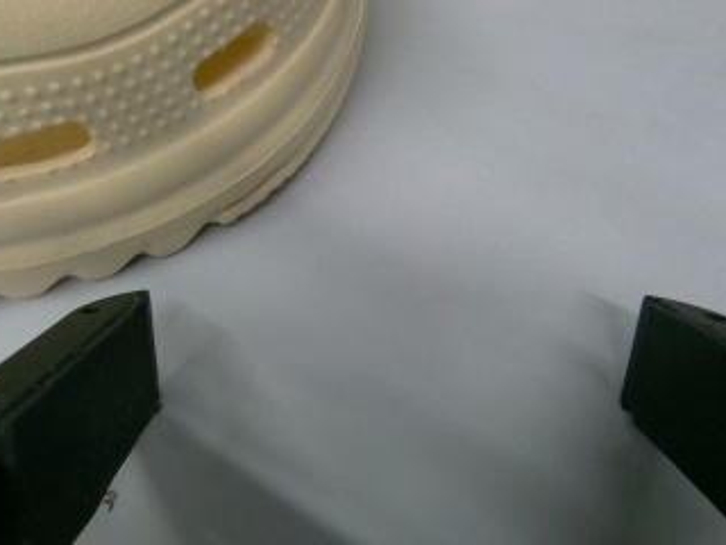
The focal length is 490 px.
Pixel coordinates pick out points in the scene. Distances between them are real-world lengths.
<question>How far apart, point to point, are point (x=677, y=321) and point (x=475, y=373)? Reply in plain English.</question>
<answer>My estimate is 4.6 centimeters.</answer>
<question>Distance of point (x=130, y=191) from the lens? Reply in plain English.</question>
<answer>Point (x=130, y=191) sits about 10.1 centimeters away.</answer>
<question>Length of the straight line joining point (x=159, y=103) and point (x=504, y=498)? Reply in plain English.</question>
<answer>Looks like 10.7 centimeters.</answer>
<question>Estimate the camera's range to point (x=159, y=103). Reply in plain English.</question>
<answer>Around 9.5 centimeters.</answer>
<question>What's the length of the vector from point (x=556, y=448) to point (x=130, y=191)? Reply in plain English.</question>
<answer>It's about 10.7 centimeters.</answer>
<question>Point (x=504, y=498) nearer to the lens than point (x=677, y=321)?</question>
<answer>no</answer>
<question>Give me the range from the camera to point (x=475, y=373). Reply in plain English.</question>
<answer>About 11.5 centimeters.</answer>
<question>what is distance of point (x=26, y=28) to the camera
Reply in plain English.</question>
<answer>It's 7.9 centimeters away.</answer>
